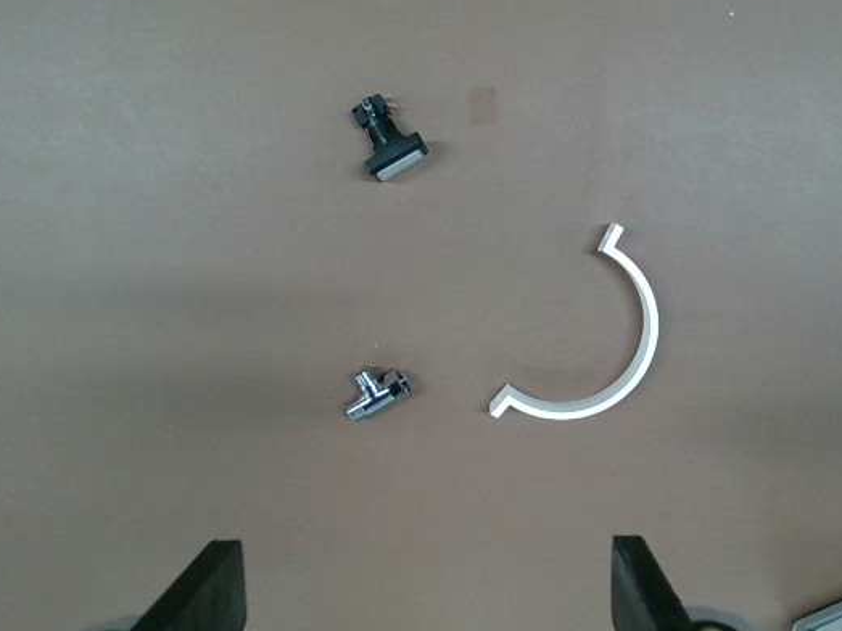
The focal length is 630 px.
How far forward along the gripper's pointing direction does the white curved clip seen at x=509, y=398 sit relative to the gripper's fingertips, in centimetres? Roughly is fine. 37 centimetres
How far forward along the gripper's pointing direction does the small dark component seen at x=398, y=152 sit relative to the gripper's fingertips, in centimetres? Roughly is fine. 34 centimetres
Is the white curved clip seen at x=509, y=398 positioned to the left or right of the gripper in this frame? Right
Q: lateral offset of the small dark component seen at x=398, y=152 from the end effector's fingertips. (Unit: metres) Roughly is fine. Left by 0.05 metres
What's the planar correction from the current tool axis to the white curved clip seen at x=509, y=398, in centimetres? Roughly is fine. Right by 4 centimetres, then down by 4 centimetres
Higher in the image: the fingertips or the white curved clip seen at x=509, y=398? The white curved clip seen at x=509, y=398
